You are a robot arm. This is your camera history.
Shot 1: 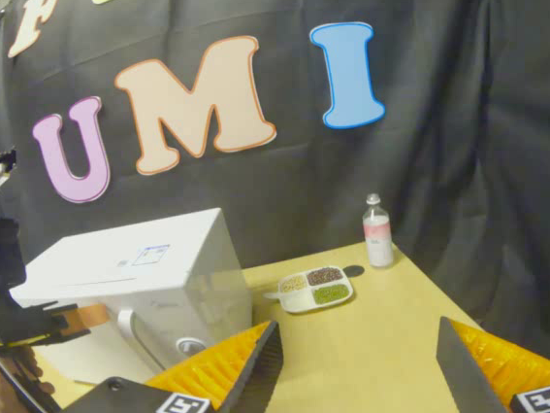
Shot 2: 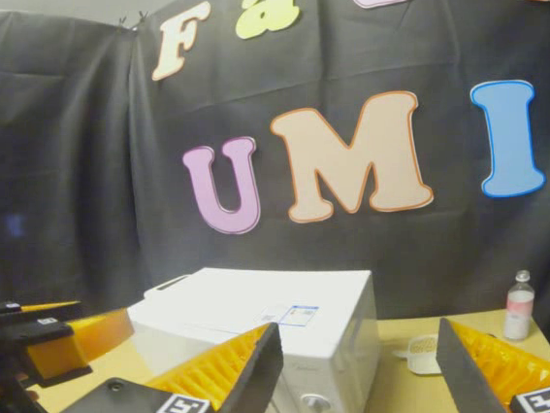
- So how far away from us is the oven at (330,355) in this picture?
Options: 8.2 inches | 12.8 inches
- 12.8 inches
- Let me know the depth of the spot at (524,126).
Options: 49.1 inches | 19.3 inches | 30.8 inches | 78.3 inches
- 19.3 inches
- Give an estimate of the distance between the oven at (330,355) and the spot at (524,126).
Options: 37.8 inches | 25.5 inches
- 25.5 inches
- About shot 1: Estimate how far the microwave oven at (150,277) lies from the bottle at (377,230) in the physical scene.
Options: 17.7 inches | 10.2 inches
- 17.7 inches
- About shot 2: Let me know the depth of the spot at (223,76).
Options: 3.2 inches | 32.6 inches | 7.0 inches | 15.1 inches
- 32.6 inches
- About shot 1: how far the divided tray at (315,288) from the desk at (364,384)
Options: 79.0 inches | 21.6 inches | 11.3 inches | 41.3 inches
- 11.3 inches
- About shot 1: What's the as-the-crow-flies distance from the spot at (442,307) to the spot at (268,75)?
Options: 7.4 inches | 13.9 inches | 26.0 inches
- 26.0 inches
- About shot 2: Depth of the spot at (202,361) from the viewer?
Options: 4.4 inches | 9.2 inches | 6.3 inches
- 4.4 inches
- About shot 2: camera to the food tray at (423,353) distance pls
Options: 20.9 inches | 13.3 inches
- 20.9 inches
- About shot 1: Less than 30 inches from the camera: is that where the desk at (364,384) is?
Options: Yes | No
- Yes
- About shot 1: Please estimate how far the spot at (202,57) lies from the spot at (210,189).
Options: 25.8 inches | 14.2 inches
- 14.2 inches
